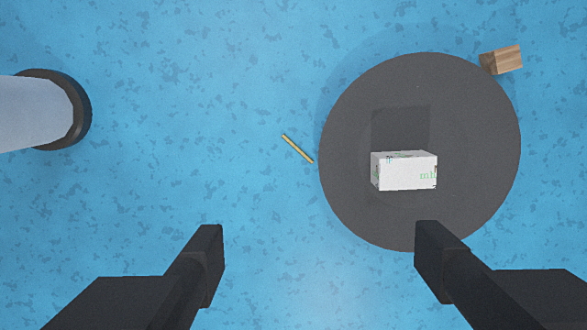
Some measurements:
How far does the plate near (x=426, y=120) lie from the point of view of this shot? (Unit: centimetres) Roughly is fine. About 40 cm
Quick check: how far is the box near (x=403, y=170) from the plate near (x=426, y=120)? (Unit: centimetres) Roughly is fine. About 8 cm
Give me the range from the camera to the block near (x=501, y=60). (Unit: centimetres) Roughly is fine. About 36 cm
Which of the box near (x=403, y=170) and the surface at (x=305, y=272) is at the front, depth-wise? The box near (x=403, y=170)
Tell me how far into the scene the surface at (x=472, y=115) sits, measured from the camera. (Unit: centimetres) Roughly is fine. About 39 cm
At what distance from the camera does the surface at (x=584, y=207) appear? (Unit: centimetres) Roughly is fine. About 43 cm
